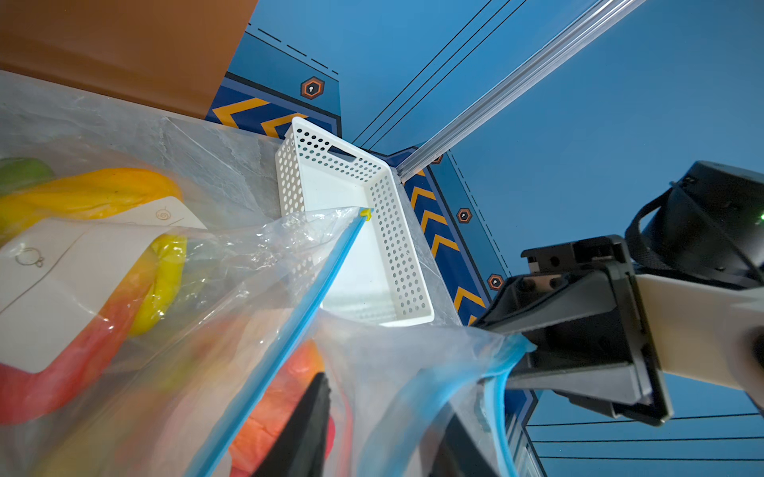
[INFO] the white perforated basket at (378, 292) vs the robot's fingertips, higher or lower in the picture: higher
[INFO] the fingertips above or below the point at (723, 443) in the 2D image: above
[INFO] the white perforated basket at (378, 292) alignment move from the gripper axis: 0.008 m right, then 0.252 m down
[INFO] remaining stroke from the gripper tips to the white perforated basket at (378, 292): 0.367 m
